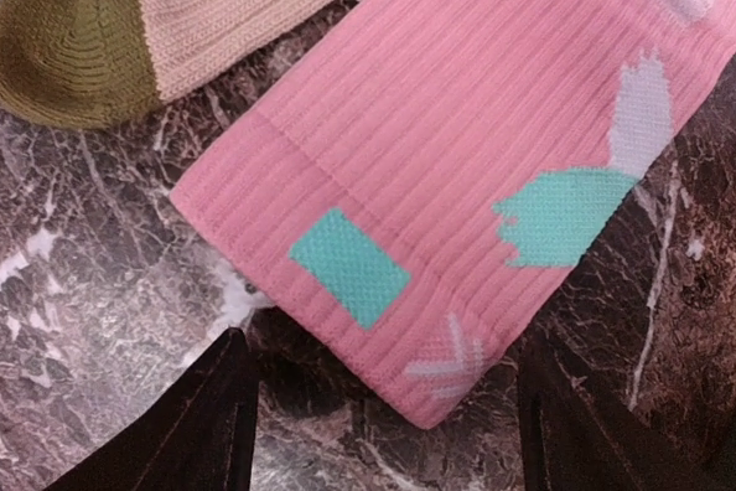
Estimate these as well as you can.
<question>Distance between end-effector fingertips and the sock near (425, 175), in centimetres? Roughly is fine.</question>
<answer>Estimated at 4 cm.</answer>
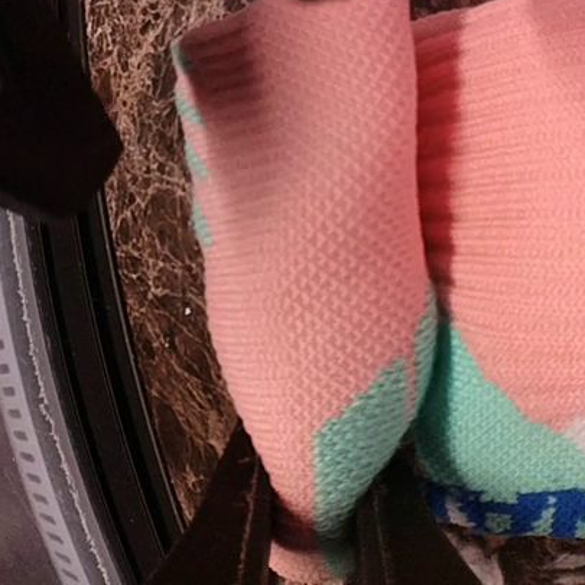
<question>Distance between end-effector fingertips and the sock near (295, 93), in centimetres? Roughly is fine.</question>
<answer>Estimated at 5 cm.</answer>
